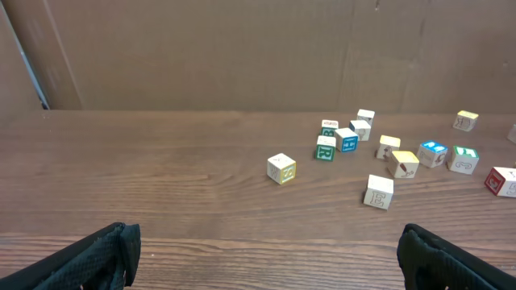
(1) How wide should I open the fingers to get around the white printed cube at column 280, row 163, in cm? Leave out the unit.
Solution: 4.6
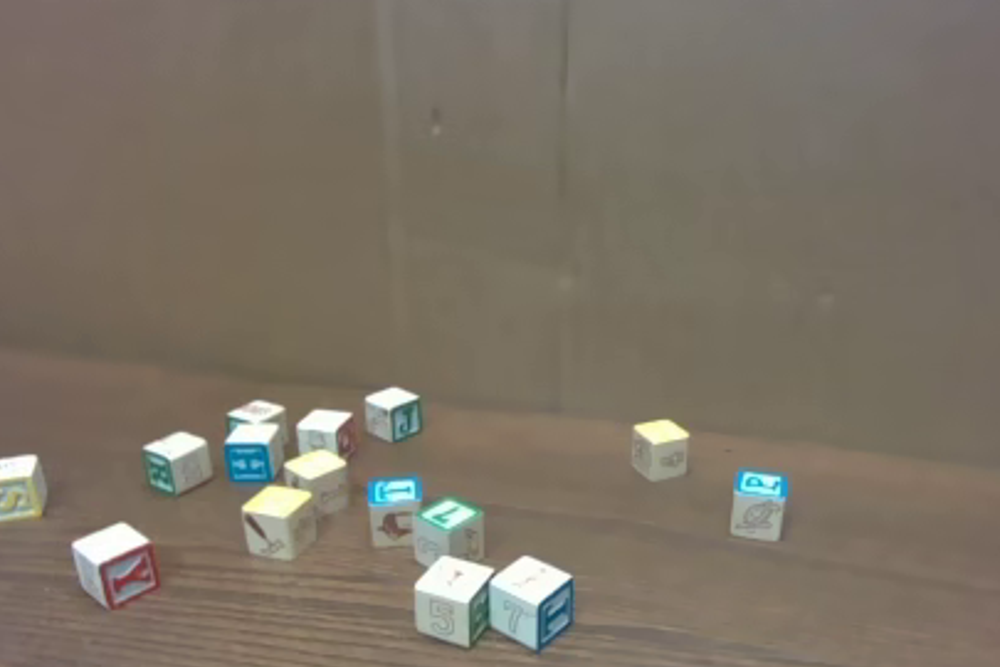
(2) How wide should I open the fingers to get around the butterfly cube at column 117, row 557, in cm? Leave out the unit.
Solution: 4.0
